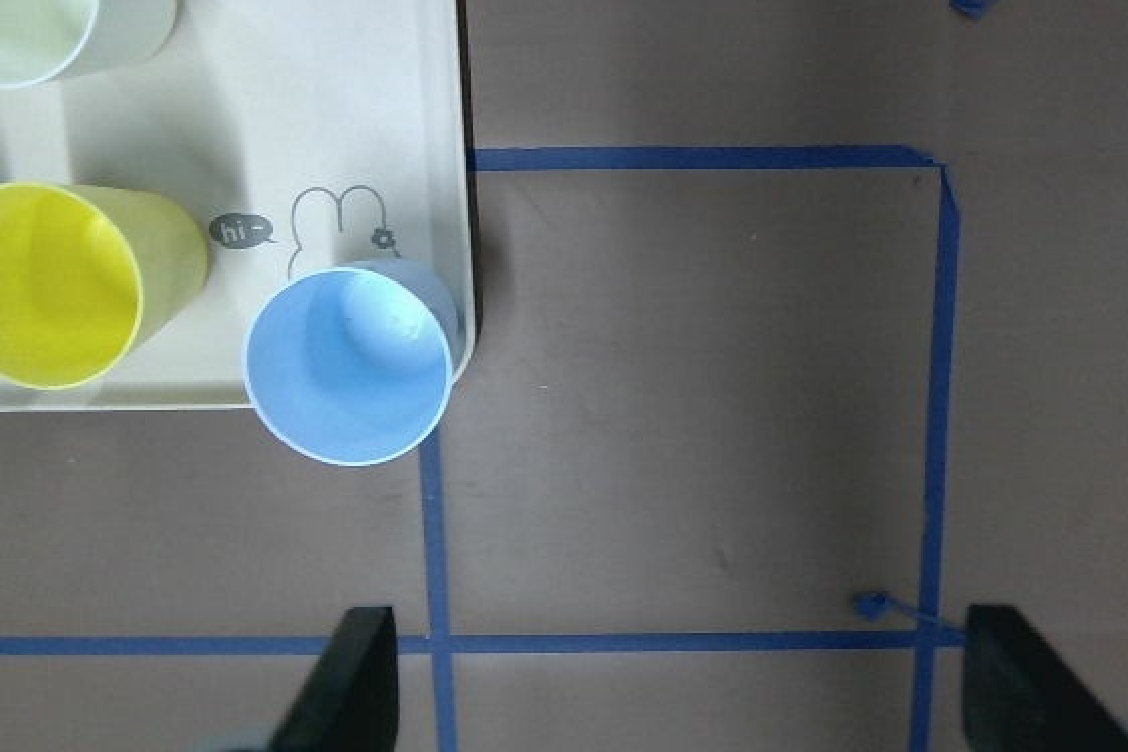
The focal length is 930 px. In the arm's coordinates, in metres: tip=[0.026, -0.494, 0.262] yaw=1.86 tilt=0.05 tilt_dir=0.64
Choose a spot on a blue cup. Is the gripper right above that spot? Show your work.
Blue cup: pixel (350, 374)
Spot straight below the gripper: (637, 321)
Offset right in the picture ≈ -0.128 m
Offset up in the picture ≈ -0.016 m
Picture right, in the arm's axes = (cos(yaw), sin(yaw)) = (cos(1.86), sin(1.86)) = (-0.285, 0.958)
Picture up, in the arm's axes = (-sin(yaw), cos(yaw)) = (-0.958, -0.285)
Move = offset right × picture right + offset up × picture up = -0.128 × (-0.285, 0.958) + (-0.016) × (-0.958, -0.285) = (0.052, -0.118) m
Goal = tip + move = (0.026, -0.494) + (0.052, -0.118) = (0.078, -0.612) m
Length of the move = √(0.052² + (-0.118)²) = 0.129 m
Lined up (within 0.02 m)? 0.129 ≥ 0.02, so no
